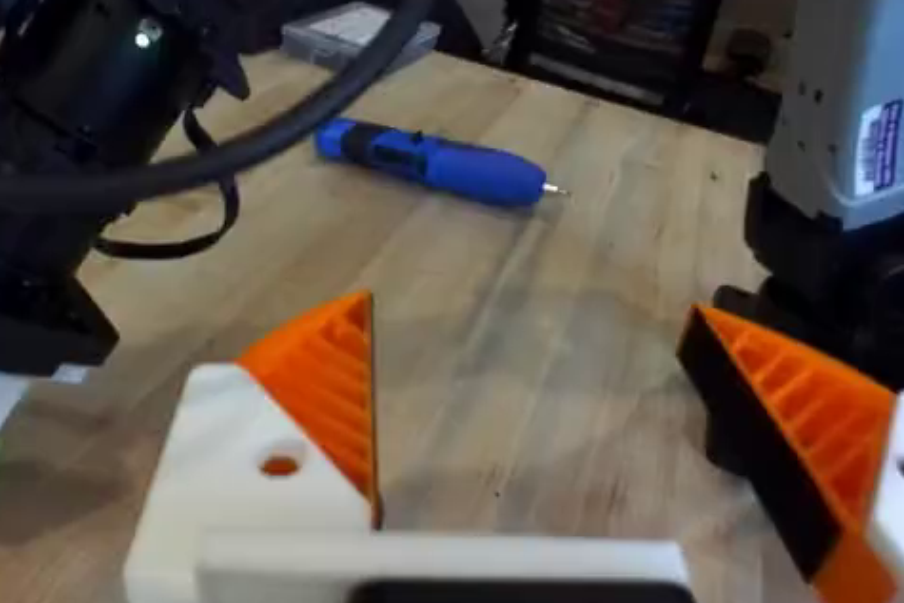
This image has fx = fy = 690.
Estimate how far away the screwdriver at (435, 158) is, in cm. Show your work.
Physical size: about 4.4 cm
Opposite edges: (429, 188), (440, 138)
Size in pixels = sqrt((440 - 429)^2 + (188 - 138)^2) = 51 px
Depth = focal length * physical size / size in pixels = 690 * 4.4 / 51 = 59.5 cm
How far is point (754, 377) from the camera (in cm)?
13.9
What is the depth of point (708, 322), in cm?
15.7
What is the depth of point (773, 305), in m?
0.369
